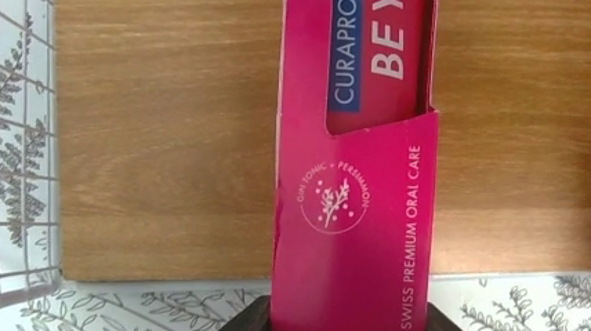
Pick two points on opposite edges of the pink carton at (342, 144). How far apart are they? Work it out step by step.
Real span ≈ 3.5 cm
Edges: (277, 142), (436, 148)
Span in pixels = √((436 − 277)² + (148 − 142)²) = 159 px
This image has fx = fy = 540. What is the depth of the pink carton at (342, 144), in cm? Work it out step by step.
Distance = focal length × real span ÷ span in pixels = 540 × 3.5 ÷ 159 = 11.9 cm
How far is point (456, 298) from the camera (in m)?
0.170
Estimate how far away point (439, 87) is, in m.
0.159
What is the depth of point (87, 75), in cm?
16.2
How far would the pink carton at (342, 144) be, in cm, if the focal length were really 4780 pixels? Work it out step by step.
Distance = focal length × real span ÷ span in pixels = 4780 × 3.5 ÷ 159 = 105.2 cm
